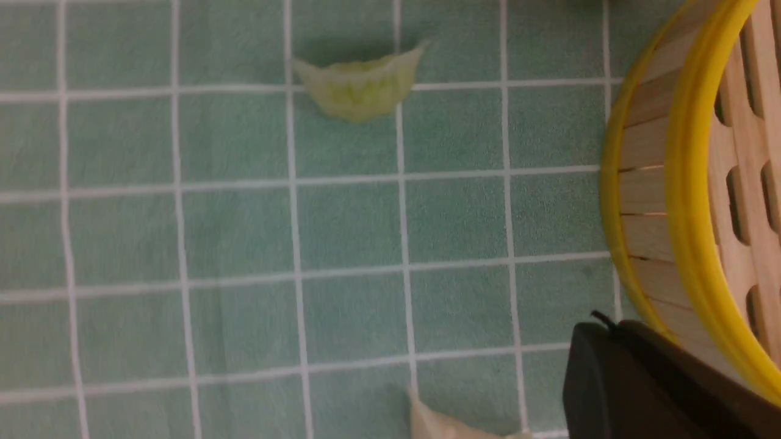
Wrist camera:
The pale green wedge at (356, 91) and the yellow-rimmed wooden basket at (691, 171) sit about 13.6 centimetres from each other.
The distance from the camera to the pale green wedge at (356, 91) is 24.3 centimetres.
